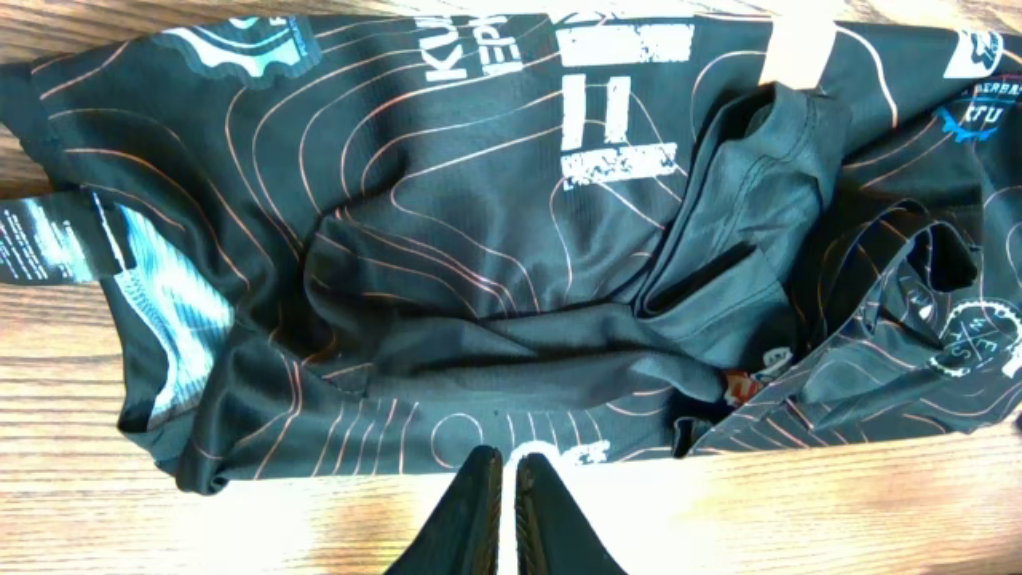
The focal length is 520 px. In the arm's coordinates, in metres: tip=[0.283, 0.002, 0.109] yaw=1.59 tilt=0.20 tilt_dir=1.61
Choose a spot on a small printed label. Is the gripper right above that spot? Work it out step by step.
Small printed label: pixel (61, 248)
Where the gripper would land: (454, 260)
Error right in the picture ≈ -0.122 m
Error up in the picture ≈ 0.013 m
Picture right, in the arm's axes = (cos(yaw), sin(yaw)) = (cos(1.59), sin(1.59)) = (-0.019, 1.000)
Picture up, in the arm's axes = (-sin(yaw), cos(yaw)) = (-1.000, -0.019)
Move = error right * picture right + error up * picture up = -0.122 * (-0.019, 1.000) + 0.013 * (-1.000, -0.019) = (-0.011, -0.122) m
Target = tip + move = (0.283, 0.002) + (-0.011, -0.122) = (0.272, -0.120) m
Length of the move = sqrt((-0.011)^2 + (-0.122)^2) = 0.122 m
Lined up (within 0.02 m)? 0.122 >= 0.02, so no
